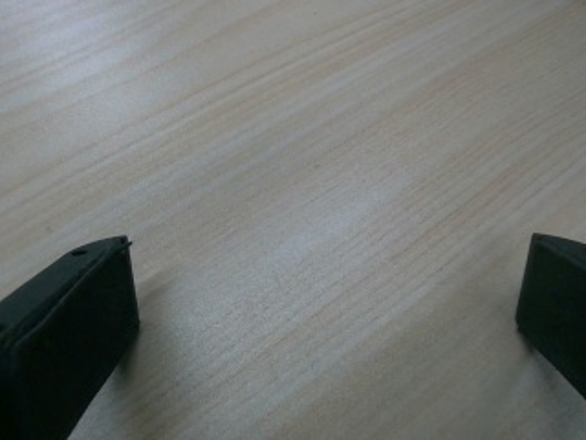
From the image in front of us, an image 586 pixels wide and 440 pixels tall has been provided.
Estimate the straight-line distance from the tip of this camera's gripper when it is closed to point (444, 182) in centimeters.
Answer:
4.1

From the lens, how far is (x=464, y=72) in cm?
14.1

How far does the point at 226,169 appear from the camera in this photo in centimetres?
12.2

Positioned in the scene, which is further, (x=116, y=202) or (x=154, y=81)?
(x=154, y=81)

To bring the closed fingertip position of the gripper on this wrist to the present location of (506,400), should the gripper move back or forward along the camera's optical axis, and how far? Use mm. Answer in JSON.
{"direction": "back", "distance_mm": 20}

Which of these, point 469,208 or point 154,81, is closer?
point 469,208

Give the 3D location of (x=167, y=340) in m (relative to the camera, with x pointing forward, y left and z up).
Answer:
(0.099, 0.031, -0.030)

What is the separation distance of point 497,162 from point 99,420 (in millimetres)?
127

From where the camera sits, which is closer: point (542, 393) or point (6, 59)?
point (542, 393)

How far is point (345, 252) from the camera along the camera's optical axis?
11.1cm

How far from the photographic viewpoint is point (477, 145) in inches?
4.96

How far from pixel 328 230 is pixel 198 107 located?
6.2 cm

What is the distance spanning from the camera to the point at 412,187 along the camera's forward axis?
11.9cm

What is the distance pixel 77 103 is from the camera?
0.134 meters

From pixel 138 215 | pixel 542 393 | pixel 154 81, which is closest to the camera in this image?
pixel 542 393

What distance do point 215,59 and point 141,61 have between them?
2.6cm

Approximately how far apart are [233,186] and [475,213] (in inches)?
2.82

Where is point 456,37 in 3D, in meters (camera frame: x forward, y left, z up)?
(0.149, -0.062, 0.069)

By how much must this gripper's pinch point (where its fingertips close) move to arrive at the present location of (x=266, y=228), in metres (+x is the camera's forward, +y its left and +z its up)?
(0.000, 0.018, 0.005)

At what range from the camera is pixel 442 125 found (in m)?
0.130

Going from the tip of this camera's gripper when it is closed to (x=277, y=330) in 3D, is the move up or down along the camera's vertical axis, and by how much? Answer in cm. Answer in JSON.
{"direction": "down", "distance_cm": 2.0}

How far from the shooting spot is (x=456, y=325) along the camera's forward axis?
10.2 cm

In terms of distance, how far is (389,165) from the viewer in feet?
0.403

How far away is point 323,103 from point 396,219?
0.158 ft

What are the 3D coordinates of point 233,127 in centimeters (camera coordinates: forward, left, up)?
(13.0, 1.9, 3.0)

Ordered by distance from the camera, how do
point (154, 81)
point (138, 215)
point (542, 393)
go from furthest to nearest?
1. point (154, 81)
2. point (138, 215)
3. point (542, 393)

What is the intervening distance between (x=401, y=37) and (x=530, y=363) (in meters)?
0.118
